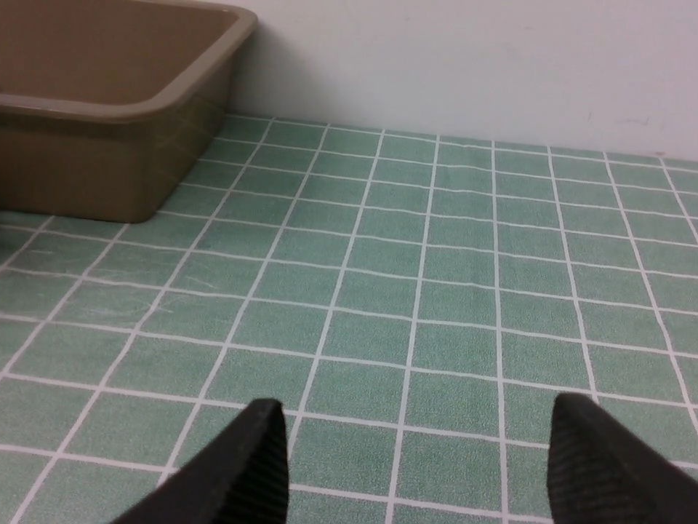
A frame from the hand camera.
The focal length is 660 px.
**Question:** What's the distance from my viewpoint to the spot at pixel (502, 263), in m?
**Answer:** 0.416m

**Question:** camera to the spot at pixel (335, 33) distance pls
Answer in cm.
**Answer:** 53.9cm

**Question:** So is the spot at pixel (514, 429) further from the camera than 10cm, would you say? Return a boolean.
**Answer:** True

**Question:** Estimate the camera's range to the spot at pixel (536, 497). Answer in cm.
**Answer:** 27.4cm

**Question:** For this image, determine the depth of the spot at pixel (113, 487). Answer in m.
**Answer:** 0.275m

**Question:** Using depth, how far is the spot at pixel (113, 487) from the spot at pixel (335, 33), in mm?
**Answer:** 391mm

